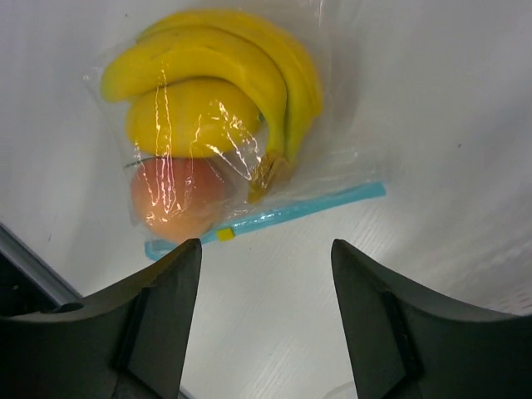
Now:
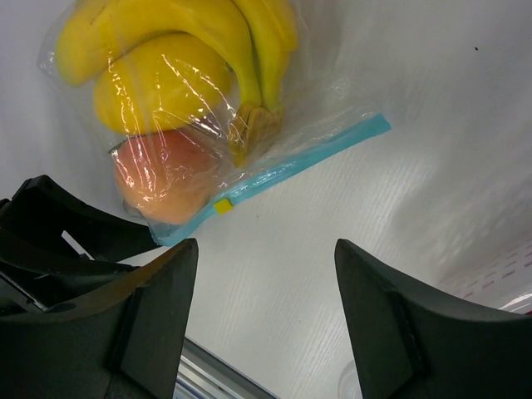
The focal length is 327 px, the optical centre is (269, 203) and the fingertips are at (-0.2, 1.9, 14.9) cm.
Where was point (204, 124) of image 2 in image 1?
[229, 161]
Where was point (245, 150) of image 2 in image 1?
[263, 191]
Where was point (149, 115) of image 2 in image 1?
[180, 143]
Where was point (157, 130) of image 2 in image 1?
[189, 158]
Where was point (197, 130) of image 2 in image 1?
[223, 165]
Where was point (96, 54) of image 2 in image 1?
[143, 82]
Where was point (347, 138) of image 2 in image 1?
[348, 195]
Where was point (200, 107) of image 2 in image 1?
[229, 146]
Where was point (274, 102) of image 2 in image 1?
[294, 155]
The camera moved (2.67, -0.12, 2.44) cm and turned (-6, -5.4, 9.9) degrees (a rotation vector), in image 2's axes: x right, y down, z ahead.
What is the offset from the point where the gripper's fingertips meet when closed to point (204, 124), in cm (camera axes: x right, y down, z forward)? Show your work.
Same point in image 1: (229, 161)
Lens distortion: small
With the camera's turn undone = (229, 161) rotated by (6, 5.4, -9.9) degrees = (250, 131)
Disparity in x = 250 - 204 = 46 px
Pixels from centre = 250 - 269 = -19 px
Depth = (focal length × move right - pixels from centre × move ahead) / disparity = (327 × 2.67 - (-19) × 2.44) / 46 = (873.09 - (-46.36)) / 46 = 919.45 / 46 = 20.0 cm
Right of the camera = (x - centre x) × depth / focal length = (204 - 269) × 20.0 / 327 = -4.0 cm
Down from the camera = (y - centre y) × depth / focal length = (124 - 203) × 20.0 / 327 = -4.8 cm
Offset = (right, down, depth) - fingertips = (-4.0, -4.8, 20.0) - (-0.2, 1.9, 14.9) = (-3.8, -6.7, 5.1) cm
Would the fingertips close on that exact spot? no
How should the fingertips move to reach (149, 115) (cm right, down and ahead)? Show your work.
Same point in image 1: (180, 143)
Lens distortion: small
With the camera's turn undone = (180, 143) rotated by (6, 5.4, -9.9) degrees = (199, 122)
Disparity in x = 199 - 149 = 50 px
Pixels from centre = 199 - 269 = -70 px
Depth = (focal length × move right - pixels from centre × move ahead) / disparity = (327 × 2.67 - (-70) × 2.44) / 50 = (873.09 - (-170.8)) / 50 = 1043.89 / 50 = 20.9 cm
Right of the camera = (x - centre x) × depth / focal length = (149 - 269) × 20.9 / 327 = -7.7 cm
Down from the camera = (y - centre y) × depth / focal length = (115 - 203) × 20.9 / 327 = -5.6 cm
Offset = (right, down, depth) - fingertips = (-7.7, -5.6, 20.9) - (-0.2, 1.9, 14.9) = (-7.5, -7.5, 6.0) cm
Would the fingertips close on that exact spot? no
